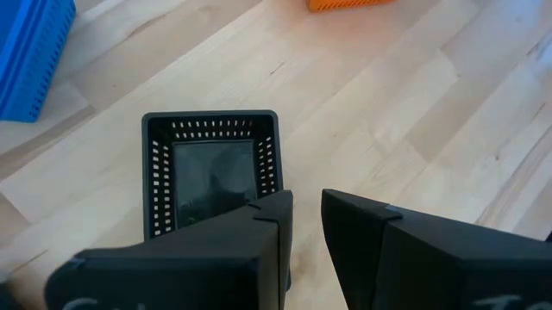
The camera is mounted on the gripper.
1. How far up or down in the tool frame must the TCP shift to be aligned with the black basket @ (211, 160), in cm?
4.4cm down
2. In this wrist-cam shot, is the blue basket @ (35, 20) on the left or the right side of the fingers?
Left
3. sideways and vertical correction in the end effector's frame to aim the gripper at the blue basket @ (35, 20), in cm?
19.9cm left, 8.2cm up
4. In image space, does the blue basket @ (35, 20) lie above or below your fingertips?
Above
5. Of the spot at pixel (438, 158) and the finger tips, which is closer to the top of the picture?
The spot at pixel (438, 158)
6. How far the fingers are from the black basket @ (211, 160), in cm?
Approx. 18.9cm
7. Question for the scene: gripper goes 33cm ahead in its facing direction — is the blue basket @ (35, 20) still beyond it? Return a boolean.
False
